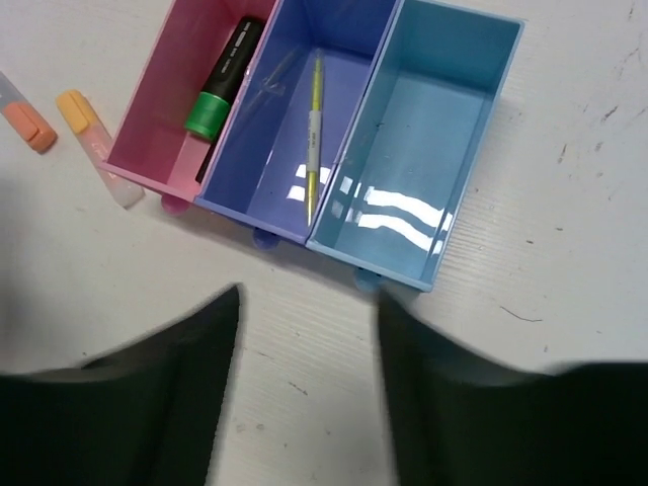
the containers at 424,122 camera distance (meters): 0.297
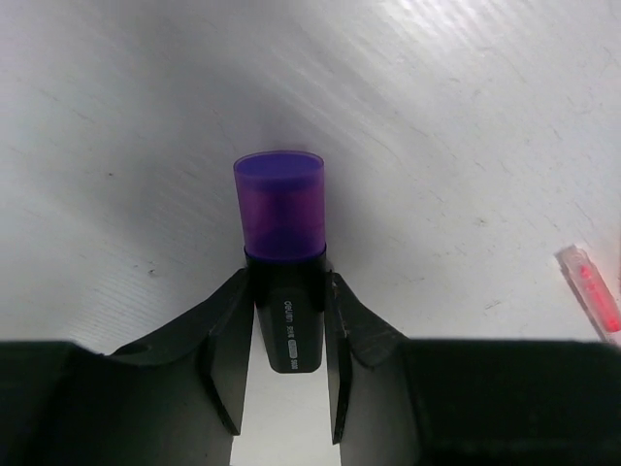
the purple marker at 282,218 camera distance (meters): 0.114
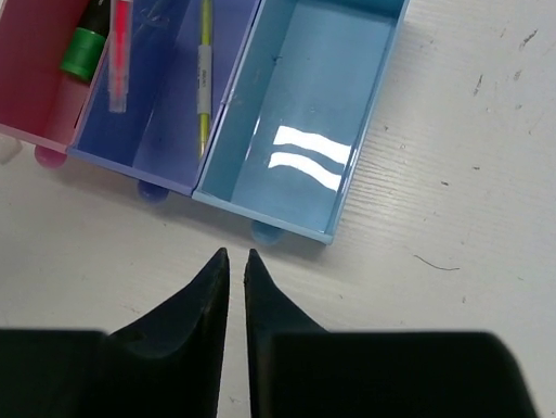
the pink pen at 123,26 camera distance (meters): 0.202
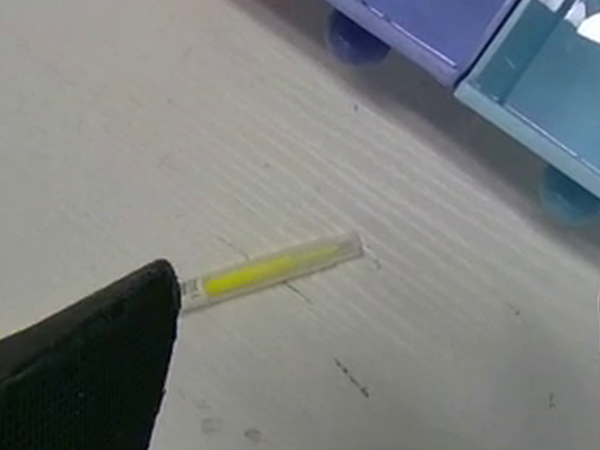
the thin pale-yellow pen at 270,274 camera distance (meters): 0.281
